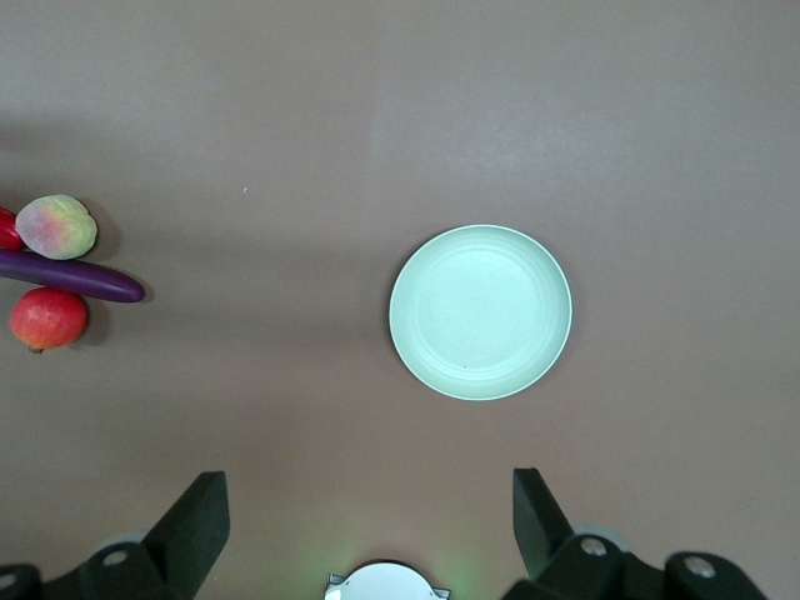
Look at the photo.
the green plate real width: 226 mm
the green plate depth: 617 mm
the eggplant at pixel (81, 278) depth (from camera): 601 mm
